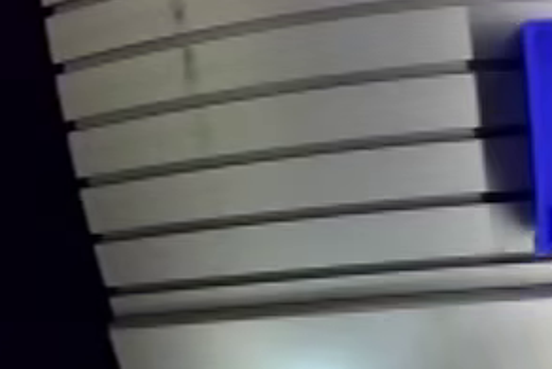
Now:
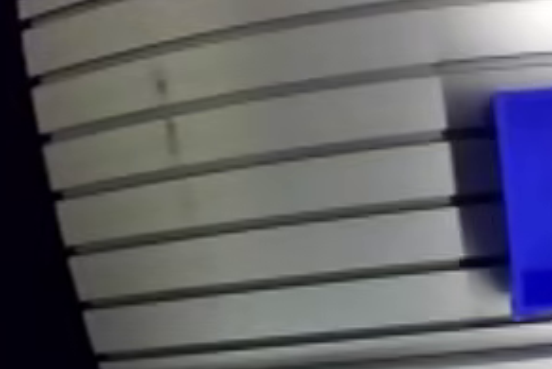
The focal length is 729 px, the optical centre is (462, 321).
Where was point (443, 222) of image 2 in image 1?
[466, 154]
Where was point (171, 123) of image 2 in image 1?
[188, 52]
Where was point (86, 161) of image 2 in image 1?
[100, 91]
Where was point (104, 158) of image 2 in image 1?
[119, 87]
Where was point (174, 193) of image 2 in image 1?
[190, 123]
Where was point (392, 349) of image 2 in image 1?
[410, 284]
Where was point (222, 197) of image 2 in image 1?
[238, 127]
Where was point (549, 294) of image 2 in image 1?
out of view
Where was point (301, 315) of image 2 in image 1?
[318, 248]
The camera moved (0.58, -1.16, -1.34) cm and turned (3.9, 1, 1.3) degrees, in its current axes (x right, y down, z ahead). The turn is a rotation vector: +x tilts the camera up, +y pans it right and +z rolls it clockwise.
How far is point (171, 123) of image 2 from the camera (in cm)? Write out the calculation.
Match in image 1: (188, 52)
Lens distortion: too large to triangulate
Depth: about 51.5 cm
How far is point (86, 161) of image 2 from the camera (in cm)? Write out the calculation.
Match in image 1: (100, 91)
Lens distortion: too large to triangulate
Depth: about 52.5 cm
